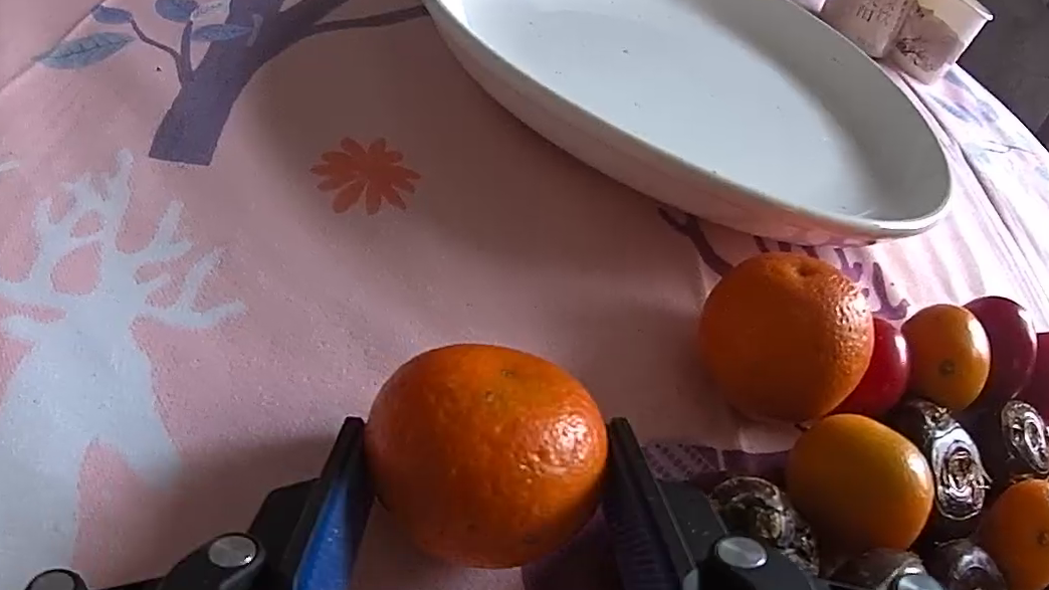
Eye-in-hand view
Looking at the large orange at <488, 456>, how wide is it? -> 4.2 centimetres.
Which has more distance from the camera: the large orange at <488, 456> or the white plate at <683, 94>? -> The white plate.
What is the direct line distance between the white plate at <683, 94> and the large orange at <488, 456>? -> 21.1 centimetres.
